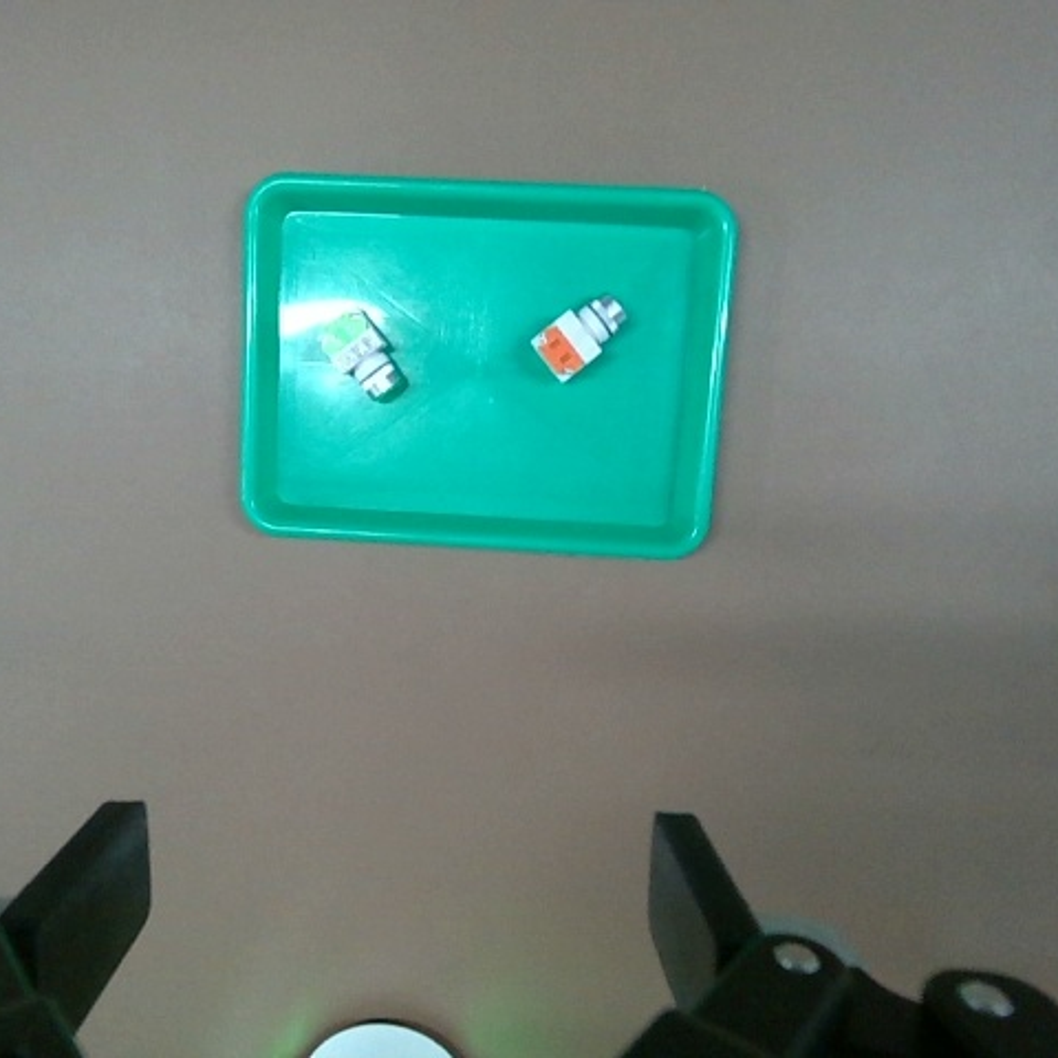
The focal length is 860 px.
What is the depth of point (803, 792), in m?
0.66
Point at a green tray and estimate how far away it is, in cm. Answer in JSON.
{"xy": [494, 452], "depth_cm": 63.0}
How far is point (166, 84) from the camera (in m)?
0.60
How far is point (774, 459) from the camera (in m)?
0.62
